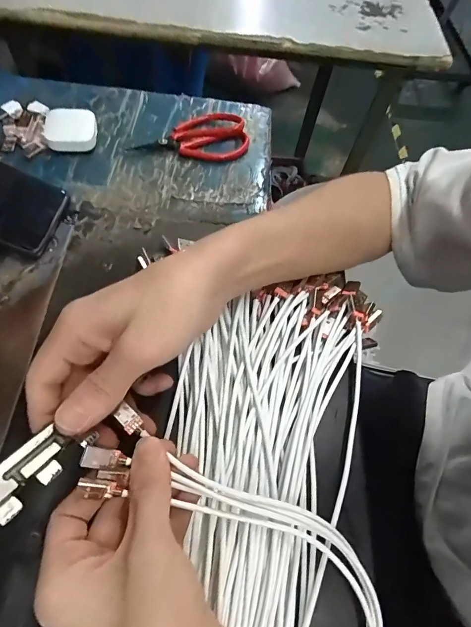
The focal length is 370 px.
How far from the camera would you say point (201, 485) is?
22.2 centimetres

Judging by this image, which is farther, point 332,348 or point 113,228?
point 113,228

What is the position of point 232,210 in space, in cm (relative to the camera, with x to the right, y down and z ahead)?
(-0.3, -10.3, 37.4)

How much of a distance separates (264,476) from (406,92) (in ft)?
6.234

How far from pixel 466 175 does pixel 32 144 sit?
399 mm

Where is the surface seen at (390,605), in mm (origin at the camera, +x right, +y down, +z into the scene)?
(188, 354, 451)

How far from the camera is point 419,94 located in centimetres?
167.2

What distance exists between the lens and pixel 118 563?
0.177 m

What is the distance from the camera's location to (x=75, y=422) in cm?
20.2

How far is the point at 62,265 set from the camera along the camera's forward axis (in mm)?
327

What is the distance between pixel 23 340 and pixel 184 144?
0.253m

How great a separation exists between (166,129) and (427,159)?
0.270 m

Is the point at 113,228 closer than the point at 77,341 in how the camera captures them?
No

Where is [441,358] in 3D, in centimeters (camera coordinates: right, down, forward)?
(54.1, 11.9, 97.6)

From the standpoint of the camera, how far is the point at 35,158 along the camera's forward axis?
38.0 centimetres

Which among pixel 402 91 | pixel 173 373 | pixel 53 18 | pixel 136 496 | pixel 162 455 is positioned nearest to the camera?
pixel 136 496

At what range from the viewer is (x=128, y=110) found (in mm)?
426

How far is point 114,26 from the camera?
1.894 feet

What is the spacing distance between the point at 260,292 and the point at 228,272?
0.075 meters

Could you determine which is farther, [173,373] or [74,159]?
[74,159]

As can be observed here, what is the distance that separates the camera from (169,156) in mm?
396

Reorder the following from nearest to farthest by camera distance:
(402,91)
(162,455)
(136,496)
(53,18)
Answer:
(136,496) < (162,455) < (53,18) < (402,91)

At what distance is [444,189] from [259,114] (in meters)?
0.250
